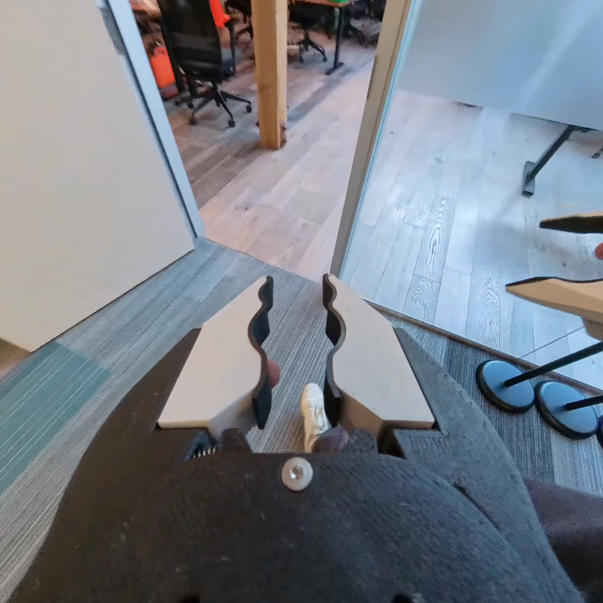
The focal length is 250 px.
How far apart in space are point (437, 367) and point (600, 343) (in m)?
1.201

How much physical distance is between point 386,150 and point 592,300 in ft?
8.998

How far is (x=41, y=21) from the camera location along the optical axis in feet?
2.307

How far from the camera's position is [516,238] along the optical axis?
1.783m

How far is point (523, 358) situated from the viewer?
4.113ft

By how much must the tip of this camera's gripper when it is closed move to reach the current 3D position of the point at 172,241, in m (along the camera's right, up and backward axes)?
(-0.726, 0.327, -1.276)

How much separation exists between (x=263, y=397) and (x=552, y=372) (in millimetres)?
1707

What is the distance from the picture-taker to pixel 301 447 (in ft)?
3.312

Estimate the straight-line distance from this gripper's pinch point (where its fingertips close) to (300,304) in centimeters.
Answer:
124.7

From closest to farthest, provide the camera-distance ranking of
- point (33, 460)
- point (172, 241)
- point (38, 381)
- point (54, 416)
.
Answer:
point (33, 460) → point (54, 416) → point (38, 381) → point (172, 241)

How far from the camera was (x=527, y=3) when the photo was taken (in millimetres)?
517

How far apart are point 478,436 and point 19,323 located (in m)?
1.578

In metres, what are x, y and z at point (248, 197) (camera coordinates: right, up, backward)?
(-0.398, 0.790, -1.913)

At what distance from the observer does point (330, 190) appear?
200.1 centimetres

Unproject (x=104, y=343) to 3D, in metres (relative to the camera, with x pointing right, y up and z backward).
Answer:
(-0.948, -0.203, -1.219)

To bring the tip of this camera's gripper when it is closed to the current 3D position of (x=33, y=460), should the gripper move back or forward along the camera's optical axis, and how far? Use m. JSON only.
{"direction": "forward", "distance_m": 0.795}

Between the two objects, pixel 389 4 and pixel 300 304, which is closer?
pixel 389 4

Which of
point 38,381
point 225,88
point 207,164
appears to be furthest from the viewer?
point 225,88

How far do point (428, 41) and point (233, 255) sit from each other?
125.8 centimetres

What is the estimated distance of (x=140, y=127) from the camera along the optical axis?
1018mm

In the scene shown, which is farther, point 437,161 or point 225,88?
point 225,88

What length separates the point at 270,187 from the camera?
78.81 inches

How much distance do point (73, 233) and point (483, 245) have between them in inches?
90.02

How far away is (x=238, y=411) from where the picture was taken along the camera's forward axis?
0.066 m

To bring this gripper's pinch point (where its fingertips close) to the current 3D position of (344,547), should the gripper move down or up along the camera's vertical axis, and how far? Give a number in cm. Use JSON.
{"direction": "down", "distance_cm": 5.5}

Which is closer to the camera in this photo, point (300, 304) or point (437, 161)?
point (300, 304)

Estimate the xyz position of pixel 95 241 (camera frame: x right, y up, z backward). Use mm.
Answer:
(-911, 265, -1117)
